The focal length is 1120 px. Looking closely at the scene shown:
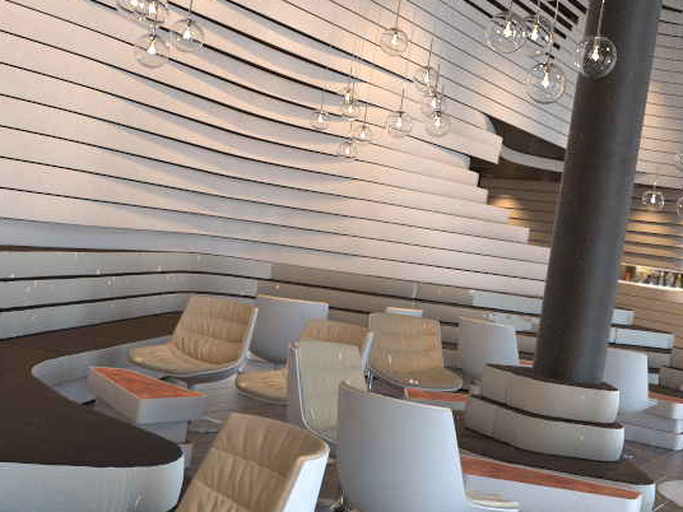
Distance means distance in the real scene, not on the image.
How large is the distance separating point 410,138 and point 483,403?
5.90 meters

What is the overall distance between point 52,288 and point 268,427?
4471mm

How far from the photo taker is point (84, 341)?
7.18 metres

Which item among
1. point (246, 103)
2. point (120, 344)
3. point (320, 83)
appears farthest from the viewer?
point (320, 83)

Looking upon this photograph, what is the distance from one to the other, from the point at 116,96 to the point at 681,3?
1179 centimetres

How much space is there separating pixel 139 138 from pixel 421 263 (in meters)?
3.83

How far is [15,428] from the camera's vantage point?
139 inches

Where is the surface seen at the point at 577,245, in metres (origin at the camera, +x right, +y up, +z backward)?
(1.21, 0.06, -5.72)

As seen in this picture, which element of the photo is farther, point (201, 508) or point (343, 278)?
point (343, 278)

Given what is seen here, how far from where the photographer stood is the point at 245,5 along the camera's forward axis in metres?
8.71

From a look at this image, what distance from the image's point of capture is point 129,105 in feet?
26.0

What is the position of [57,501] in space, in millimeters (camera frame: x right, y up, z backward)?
(-799, -694, -3205)

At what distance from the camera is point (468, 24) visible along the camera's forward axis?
12.3 metres

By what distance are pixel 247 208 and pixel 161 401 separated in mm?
4934

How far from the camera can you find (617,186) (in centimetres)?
570

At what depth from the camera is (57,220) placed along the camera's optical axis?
24.1ft

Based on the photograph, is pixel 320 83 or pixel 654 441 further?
pixel 320 83

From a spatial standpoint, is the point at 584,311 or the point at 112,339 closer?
the point at 584,311

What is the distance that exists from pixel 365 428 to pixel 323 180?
266 inches

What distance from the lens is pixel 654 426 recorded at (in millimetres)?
8609

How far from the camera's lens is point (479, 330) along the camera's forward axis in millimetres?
8772

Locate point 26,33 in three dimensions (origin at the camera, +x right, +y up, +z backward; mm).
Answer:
(-1866, 1316, -6848)

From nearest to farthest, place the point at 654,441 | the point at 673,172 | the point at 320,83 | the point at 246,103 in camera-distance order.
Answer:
the point at 654,441 < the point at 246,103 < the point at 320,83 < the point at 673,172
